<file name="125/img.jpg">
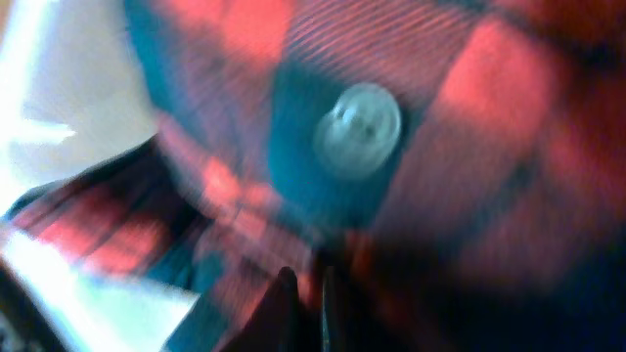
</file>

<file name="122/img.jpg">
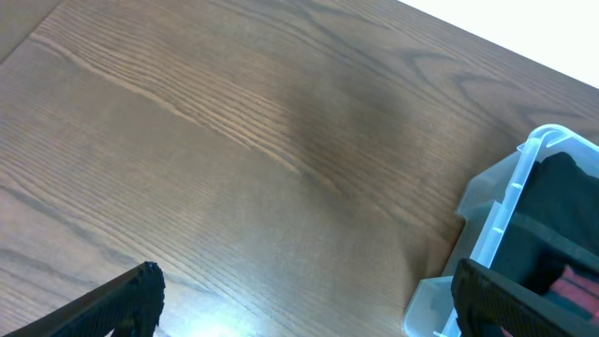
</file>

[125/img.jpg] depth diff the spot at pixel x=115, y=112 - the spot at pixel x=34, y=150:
-5.2cm.
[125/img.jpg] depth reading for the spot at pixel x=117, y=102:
28.9cm.
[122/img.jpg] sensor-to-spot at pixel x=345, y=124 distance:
44.1cm.
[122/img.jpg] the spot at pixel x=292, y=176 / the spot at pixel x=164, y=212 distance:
17.1cm.
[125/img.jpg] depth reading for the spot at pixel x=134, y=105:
28.1cm.
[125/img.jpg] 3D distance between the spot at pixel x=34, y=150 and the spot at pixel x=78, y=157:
7.7cm.
